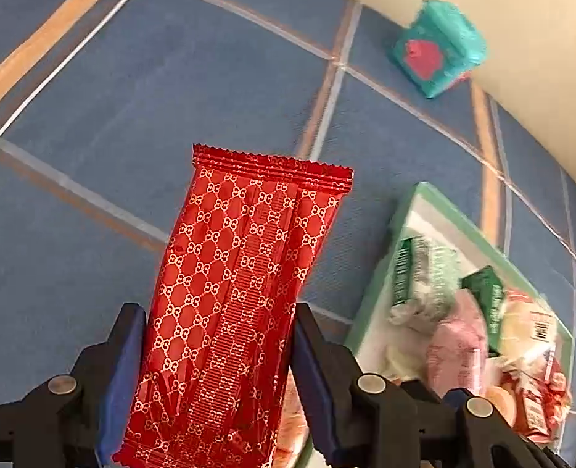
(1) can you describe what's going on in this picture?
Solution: a dark gripper is around a shiny patterned packet above a blue cloth with stripes. a container full of small colorful wrapped items sits at the lower right, and a teal item lies near the top right.
(2) i need the depth for pixel 31,267
Use m. Tell me briefly.
Solution: Depth: 0.173 m.
(3) camera to the blue checked cloth located at 29,137 distance pls
Use m. Answer in a sentence.
Solution: I'd say 0.193 m.
(4) Tell me the distance between the camera and the red packet located at 238,317. Use m. Tell me briefly.
Solution: 0.111 m or so.
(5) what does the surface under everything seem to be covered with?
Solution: it looks like woven fabric, probably a tablecloth.
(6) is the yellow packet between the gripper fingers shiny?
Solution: it's shiny, but it's red, not yellow.
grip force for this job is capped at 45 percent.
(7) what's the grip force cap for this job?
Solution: the grip force is capped at 45 percent.
